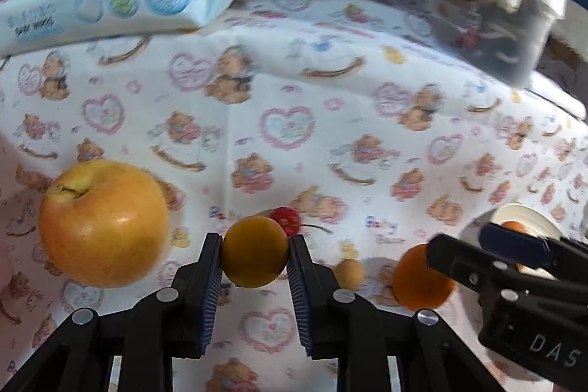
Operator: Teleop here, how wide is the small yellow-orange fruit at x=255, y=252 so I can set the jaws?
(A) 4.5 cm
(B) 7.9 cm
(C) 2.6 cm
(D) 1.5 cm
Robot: (C) 2.6 cm
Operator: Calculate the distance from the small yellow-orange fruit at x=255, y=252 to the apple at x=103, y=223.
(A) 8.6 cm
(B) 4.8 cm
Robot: (A) 8.6 cm
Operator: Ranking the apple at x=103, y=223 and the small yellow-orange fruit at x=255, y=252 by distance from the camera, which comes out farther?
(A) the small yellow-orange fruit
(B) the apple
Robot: (B) the apple
